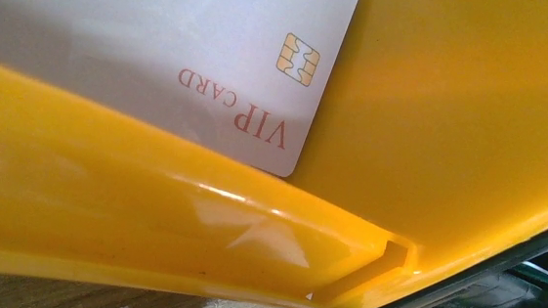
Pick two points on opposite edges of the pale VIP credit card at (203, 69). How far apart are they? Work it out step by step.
Physical size ~ 6.6 cm
Opposite edges: (15, 69), (331, 69)
Size in the image = 331 - 15 = 316 px
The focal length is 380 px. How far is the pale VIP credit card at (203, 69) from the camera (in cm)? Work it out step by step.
Distance from the camera = focal length * physical size / size in the image = 380 * 6.6 / 316 = 7.9 cm
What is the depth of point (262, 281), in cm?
6.6
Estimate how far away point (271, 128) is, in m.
0.090
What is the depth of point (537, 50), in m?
0.067
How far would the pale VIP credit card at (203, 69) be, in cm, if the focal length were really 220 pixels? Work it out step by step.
Distance from the camera = focal length * physical size / size in the image = 220 * 6.6 / 316 = 4.6 cm
